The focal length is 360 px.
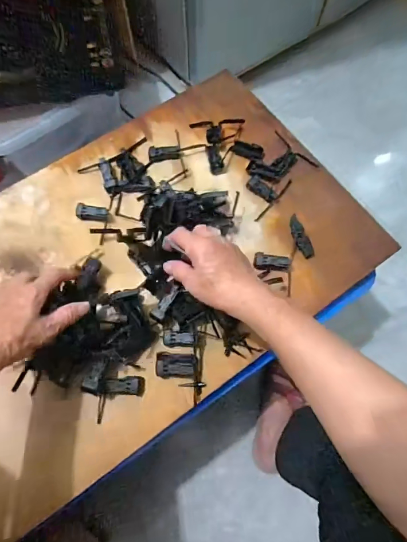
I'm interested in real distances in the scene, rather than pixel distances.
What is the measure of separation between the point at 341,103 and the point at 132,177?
71.9 centimetres

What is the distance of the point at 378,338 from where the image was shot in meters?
0.785

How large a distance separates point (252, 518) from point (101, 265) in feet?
1.813

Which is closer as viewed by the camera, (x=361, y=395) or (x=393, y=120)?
(x=361, y=395)

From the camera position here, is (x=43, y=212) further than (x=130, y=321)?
Yes

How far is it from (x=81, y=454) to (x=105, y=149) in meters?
0.411

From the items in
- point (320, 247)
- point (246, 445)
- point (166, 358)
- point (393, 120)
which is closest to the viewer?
point (166, 358)

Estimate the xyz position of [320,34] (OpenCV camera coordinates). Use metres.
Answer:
(0.296, -0.596, 0.902)

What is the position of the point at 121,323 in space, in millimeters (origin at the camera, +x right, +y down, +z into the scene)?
(-103, 65, 446)

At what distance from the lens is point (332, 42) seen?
901mm

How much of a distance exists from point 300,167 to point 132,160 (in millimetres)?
244

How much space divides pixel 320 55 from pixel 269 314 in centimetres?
88.7

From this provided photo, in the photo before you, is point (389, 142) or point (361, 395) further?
point (389, 142)

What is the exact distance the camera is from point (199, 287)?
36.6cm

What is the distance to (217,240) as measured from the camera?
0.385 m

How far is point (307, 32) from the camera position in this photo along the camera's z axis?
2.972 ft

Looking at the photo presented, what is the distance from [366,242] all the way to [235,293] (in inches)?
9.89

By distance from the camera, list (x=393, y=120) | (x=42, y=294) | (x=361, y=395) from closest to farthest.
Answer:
(x=361, y=395), (x=42, y=294), (x=393, y=120)

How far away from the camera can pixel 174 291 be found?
442mm

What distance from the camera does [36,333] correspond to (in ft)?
1.136

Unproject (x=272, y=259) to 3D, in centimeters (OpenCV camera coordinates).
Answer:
(9.0, -1.5, 46.9)

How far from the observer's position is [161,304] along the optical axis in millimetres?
437

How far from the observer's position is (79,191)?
0.520m
